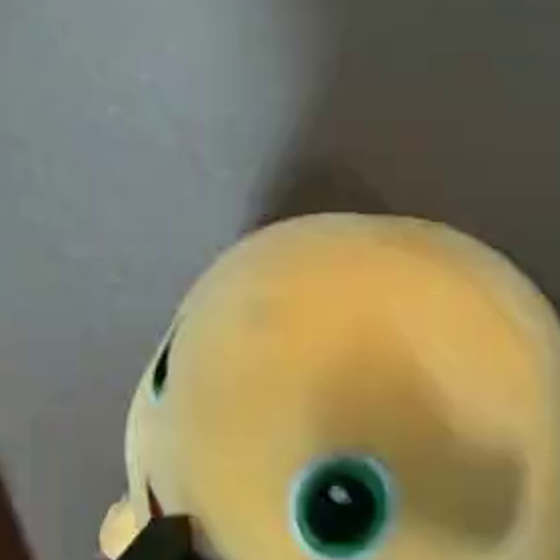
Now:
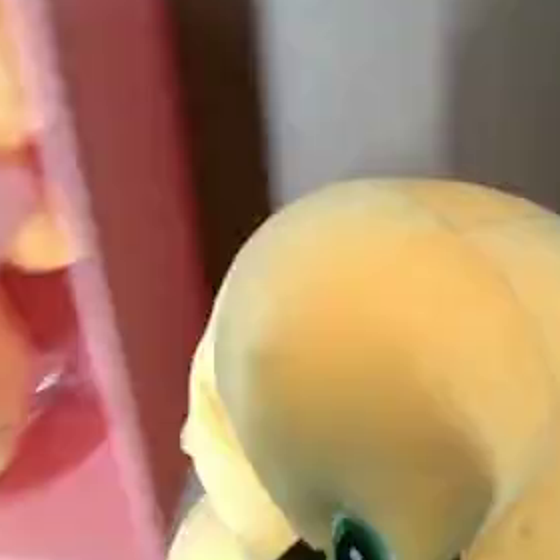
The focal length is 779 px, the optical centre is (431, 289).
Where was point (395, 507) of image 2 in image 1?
moved
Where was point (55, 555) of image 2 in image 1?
out of view
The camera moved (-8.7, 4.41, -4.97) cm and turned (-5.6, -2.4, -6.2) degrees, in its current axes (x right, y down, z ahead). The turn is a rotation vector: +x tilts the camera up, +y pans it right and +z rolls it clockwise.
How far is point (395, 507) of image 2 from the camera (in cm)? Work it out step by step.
Same point in image 1: it moved, so can't triangulate
Depth ~ 13.4 cm
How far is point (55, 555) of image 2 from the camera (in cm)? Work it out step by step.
Same point in image 1: out of view, so can't triangulate
Depth ~ 32.2 cm
